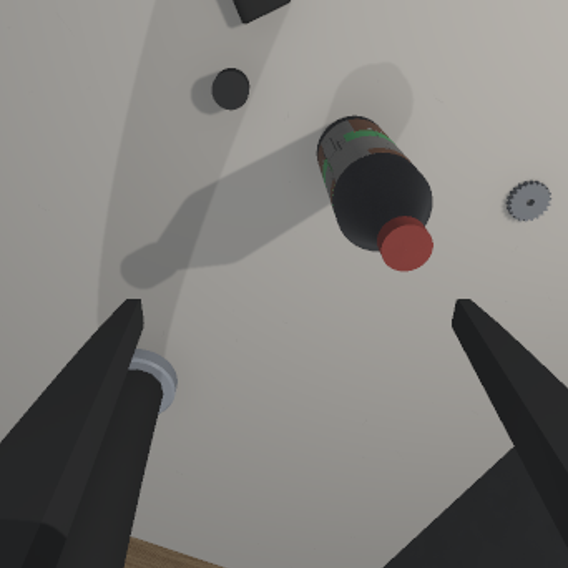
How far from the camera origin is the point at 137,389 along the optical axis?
1.803ft

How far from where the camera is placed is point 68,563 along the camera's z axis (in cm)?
36.0

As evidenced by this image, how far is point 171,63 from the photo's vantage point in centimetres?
43.8

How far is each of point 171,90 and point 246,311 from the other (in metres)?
0.242

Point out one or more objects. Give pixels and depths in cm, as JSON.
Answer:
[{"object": "gear", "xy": [535, 198], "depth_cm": 50.4}, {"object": "bottle", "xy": [376, 193], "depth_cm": 32.4}, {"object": "cylinder", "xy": [230, 88], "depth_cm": 42.8}]

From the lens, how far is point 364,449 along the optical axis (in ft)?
2.223

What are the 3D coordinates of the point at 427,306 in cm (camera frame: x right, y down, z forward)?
(15.9, 2.4, 57.1)

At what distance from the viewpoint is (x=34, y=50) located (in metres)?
0.428

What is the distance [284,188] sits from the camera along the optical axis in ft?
1.633

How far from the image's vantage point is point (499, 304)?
57.3 cm

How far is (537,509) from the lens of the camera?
0.740 m

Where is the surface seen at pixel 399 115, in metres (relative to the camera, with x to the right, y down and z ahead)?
(0.106, -0.155, 0.467)
